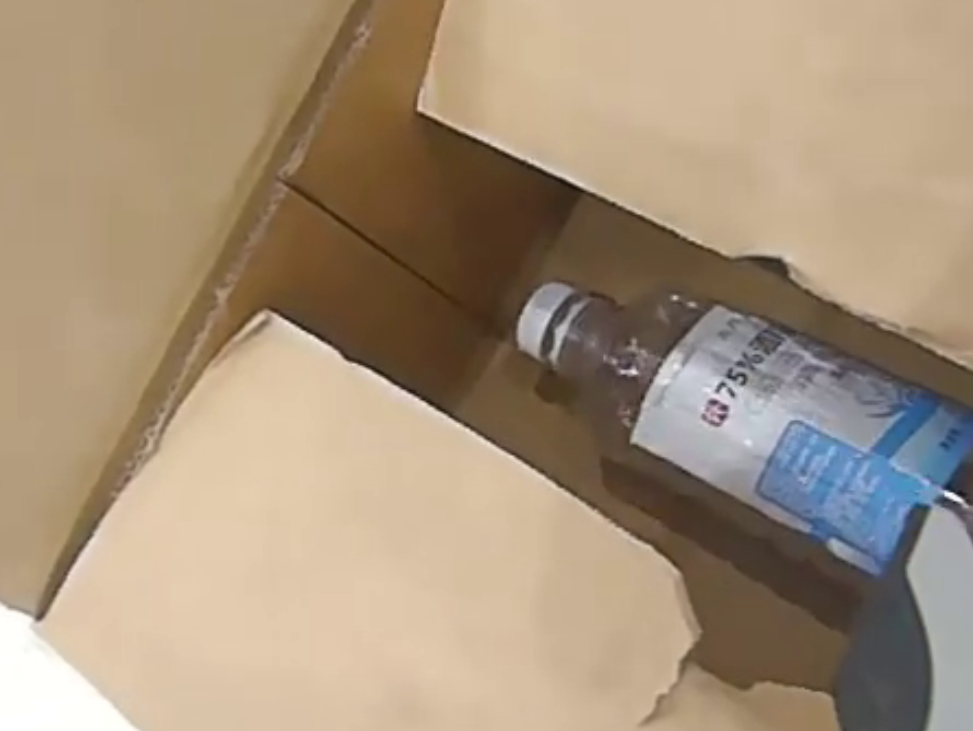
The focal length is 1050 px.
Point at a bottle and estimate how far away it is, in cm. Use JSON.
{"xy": [755, 410], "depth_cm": 32.1}
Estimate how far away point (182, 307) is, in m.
0.297
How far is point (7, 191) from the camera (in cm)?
29.3
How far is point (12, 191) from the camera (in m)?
0.293
